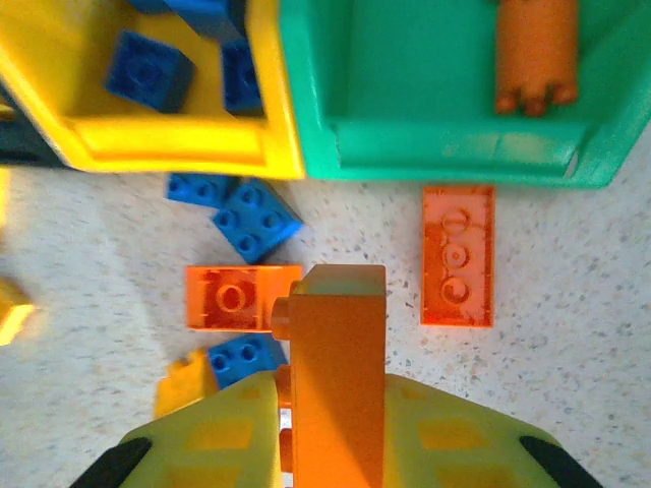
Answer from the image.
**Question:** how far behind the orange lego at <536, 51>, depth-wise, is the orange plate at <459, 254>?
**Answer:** Depth difference is 0.030m.

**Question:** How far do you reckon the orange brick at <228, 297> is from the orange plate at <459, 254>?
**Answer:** About 0.112m.

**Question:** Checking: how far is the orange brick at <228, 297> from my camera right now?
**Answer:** The depth is 0.195m.

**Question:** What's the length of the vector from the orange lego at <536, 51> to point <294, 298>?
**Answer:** Looks like 0.146m.

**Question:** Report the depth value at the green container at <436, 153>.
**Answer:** 0.156m from the camera.

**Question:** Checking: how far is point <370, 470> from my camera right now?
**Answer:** The camera is 0.078m from point <370, 470>.

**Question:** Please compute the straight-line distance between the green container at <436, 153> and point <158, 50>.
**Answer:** ~0.146m

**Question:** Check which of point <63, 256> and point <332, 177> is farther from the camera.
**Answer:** Point <63, 256> is the farther one.

